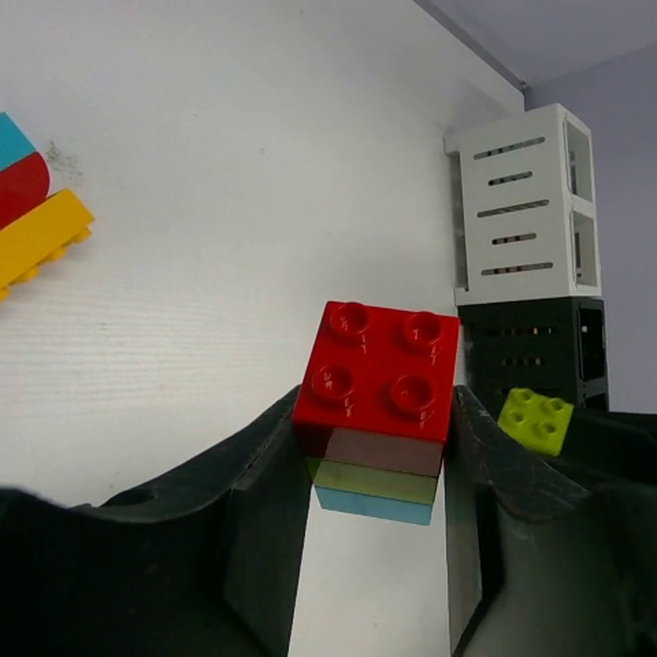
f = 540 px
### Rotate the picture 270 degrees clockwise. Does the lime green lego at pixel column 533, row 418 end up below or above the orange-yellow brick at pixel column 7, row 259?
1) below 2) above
2

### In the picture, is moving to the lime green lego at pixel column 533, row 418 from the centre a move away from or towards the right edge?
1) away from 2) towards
2

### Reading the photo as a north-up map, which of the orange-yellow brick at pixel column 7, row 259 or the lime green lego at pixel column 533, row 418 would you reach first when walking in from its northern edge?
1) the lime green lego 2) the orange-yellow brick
2

